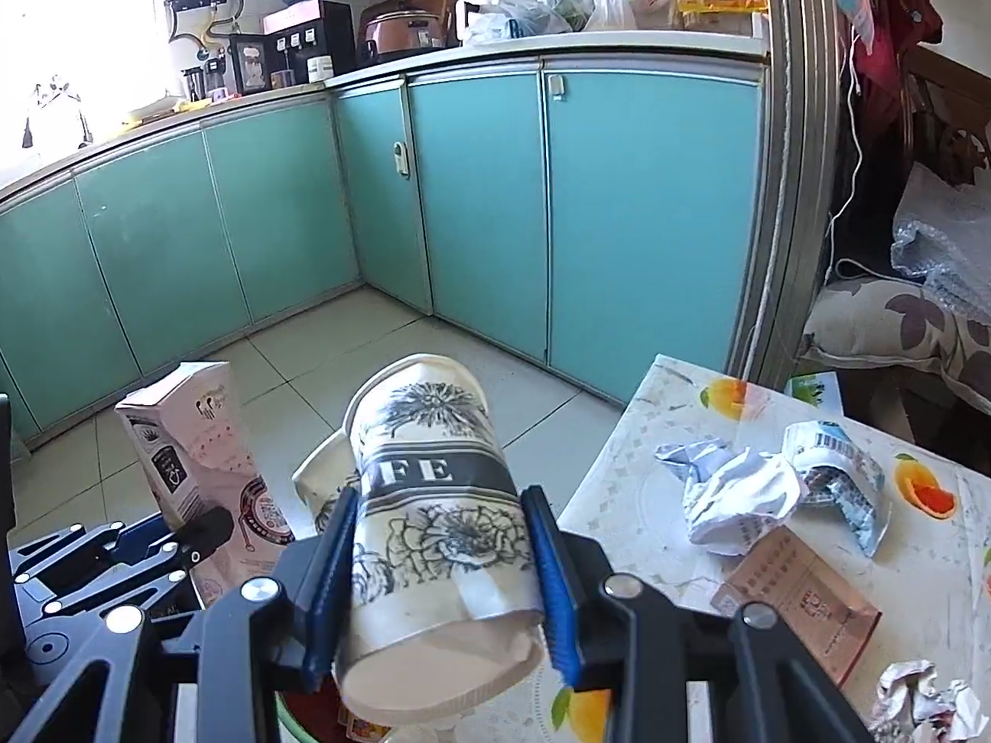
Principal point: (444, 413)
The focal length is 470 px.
Query: Give the 3D coordinates of the paper cup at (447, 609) relative to the camera origin, in inches, with the axis convention x right, y up, z forward.
Result: (0.0, -1.6, 3.1)
Query: Identify the small foil packet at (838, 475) and give its position relative to the camera as x, y, z in inches, using the axes x right, y up, z forward.
Result: (9.3, -2.3, 8.0)
